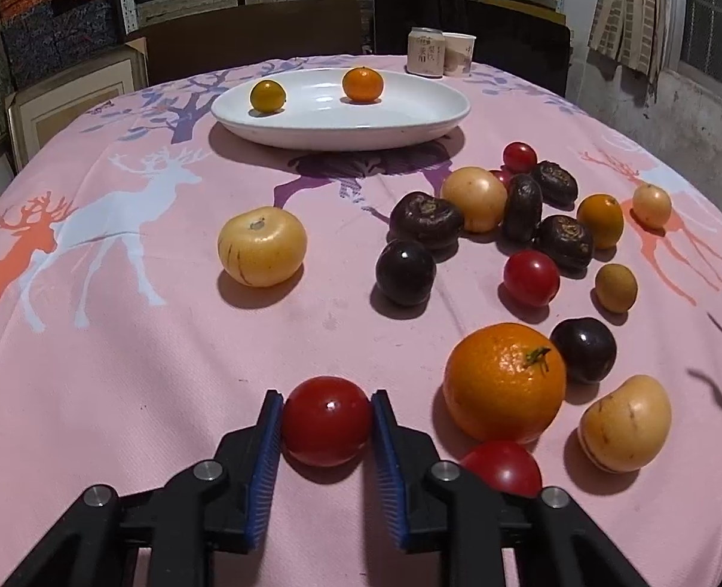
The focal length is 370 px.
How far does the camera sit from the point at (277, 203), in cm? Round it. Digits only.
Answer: 23
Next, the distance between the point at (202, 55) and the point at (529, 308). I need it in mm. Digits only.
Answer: 1431
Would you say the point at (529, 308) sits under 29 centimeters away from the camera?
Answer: Yes
